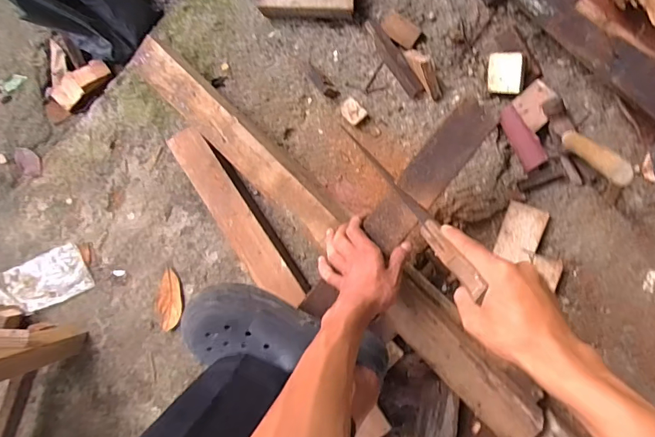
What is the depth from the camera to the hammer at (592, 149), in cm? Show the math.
Edge pixels: (542, 107), (628, 185)
Physical size across the line of sight ~ 15.0 cm
Size in pixels = sqrt((628 - 542)**2 + (185 - 107)**2) = 116 px
Focal length ~ 440 px
Distance from the camera = focal length * physical size / size in pixels = 440 * 15.0 / 116 = 56.9 cm
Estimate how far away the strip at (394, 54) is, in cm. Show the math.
Edge pixels: (369, 19), (418, 98)
Physical size across the line of sight ~ 14.7 cm
Size in pixels = sqrt((418 - 369)**2 + (98 - 19)**2) = 93 px
Distance from the camera = focal length * physical size / size in pixels = 440 * 14.7 / 93 = 69.5 cm
